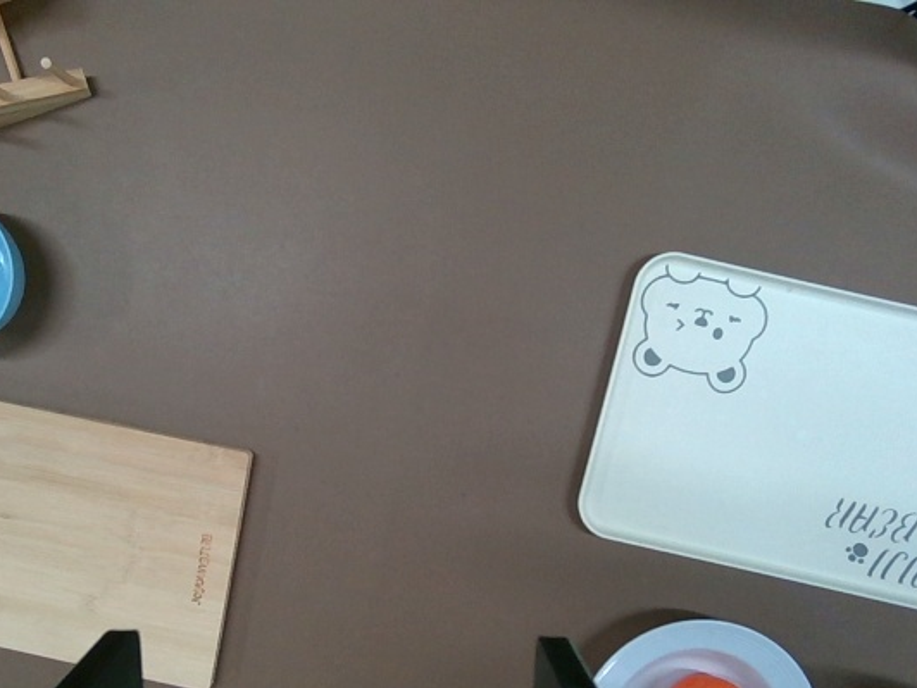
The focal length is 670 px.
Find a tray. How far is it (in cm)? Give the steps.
Pixel: (761, 447)
Edge pixels: (749, 569), (813, 285)
Apparent size = sqrt((813 - 749)**2 + (569 - 285)**2) = 291 px
Physical size ~ 26.5 cm
Distance = focal length * physical size / apparent size = 670 * 26.5 / 291 = 61.0 cm
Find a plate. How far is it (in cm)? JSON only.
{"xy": [635, 681], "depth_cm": 62.2}
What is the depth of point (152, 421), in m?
0.63
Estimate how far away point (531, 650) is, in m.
0.64
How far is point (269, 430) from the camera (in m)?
0.63
